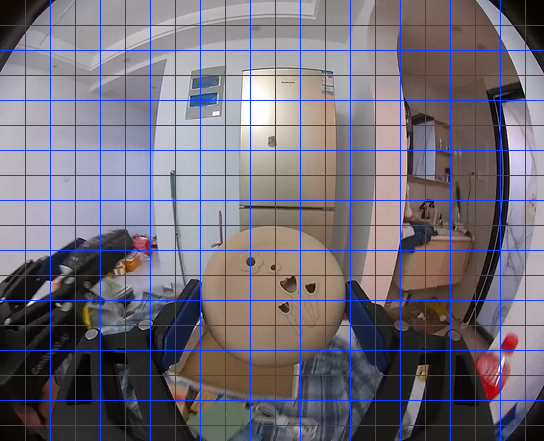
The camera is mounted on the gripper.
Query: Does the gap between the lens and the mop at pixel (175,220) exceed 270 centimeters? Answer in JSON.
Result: {"estimate": false}
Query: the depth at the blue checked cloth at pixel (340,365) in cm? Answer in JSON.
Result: {"estimate_cm": 35.3}
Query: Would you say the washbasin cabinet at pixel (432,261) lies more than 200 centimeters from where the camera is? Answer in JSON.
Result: {"estimate": false}
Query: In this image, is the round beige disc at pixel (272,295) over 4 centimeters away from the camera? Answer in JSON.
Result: {"estimate": true}
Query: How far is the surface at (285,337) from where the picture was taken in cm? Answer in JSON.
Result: {"estimate_cm": 9.1}
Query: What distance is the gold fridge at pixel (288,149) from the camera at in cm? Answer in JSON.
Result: {"estimate_cm": 104.6}
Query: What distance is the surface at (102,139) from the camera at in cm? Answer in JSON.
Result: {"estimate_cm": 200.0}
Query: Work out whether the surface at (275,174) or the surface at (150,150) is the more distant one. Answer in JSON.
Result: {"estimate": "surface at (150,150)"}
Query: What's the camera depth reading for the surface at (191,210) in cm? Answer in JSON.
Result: {"estimate_cm": 168.8}
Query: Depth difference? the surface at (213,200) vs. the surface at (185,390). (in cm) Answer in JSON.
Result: {"estimate_cm": 139.7}
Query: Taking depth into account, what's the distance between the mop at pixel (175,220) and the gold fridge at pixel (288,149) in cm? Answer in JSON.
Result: {"estimate_cm": 119.8}
